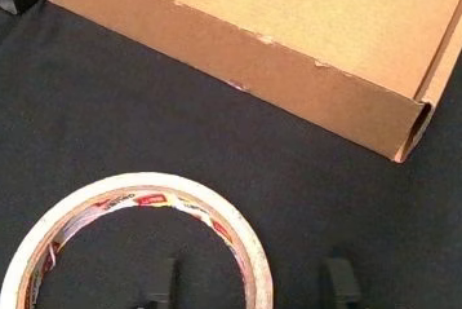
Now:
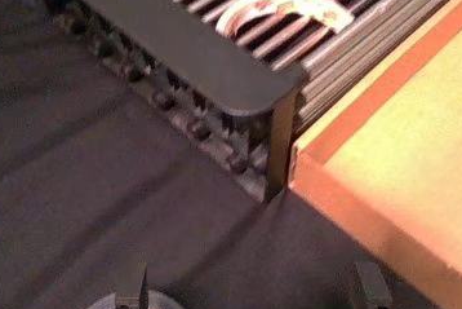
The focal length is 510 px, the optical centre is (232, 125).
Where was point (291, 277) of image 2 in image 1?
[48, 71]
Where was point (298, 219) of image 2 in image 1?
[56, 24]
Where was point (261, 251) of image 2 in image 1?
[16, 55]
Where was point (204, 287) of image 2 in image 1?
out of view
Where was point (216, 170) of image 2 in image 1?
out of view
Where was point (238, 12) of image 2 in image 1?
out of view
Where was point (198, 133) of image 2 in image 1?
out of view
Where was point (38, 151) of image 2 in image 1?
out of view
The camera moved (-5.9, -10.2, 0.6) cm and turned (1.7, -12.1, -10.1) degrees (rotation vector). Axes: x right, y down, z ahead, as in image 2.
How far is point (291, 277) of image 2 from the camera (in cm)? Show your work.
Match in image 1: (48, 71)
Lens distortion: small
With the camera's turn undone = (48, 71) rotated by (-1.7, 12.1, 10.1) degrees = (173, 68)
Disparity in y = 68 - 277 = -209 px
Pixels from centre = 68 - 125 = -57 px
Depth = (focal length × move down - pixels from centre × move ahead) / disparity = (510 × (-10.2) - (-57) × 0.6) / (-209) = (-5202 - (-34.2)) / (-209) = -5167.8 / (-209) = 24.7 cm
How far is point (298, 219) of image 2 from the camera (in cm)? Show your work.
Match in image 1: (56, 24)
Lens distortion: small
With the camera's turn undone = (56, 24) rotated by (-1.7, 12.1, 10.1) degrees = (188, 25)
Disparity in y = 25 - 219 = -194 px
Pixels from centre = 25 - 125 = -100 px
Depth = (focal length × move down - pixels from centre × move ahead) / disparity = (510 × (-10.2) - (-100) × 0.6) / (-194) = (-5202 - (-60)) / (-194) = -5142 / (-194) = 26.5 cm
